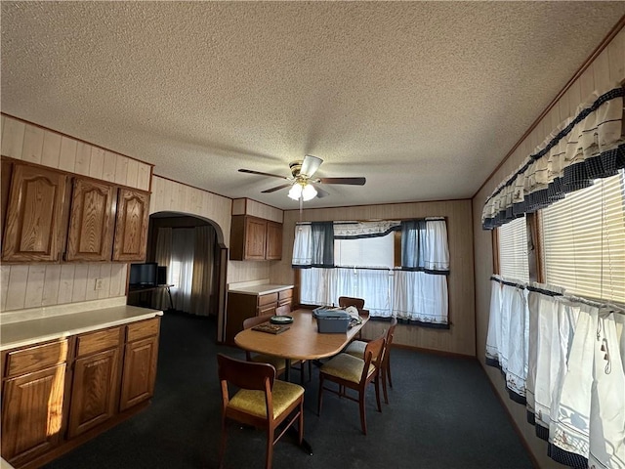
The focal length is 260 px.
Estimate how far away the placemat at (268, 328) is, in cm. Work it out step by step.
Edges: (253, 326), (287, 330)
Actual size ≈ 34.0 cm
Size in the image = √((287 − 253)² + (330 − 326)²) = 34 px
Depth = focal length × actual size / size in the image = 260 × 34.0 / 34 = 260.0 cm
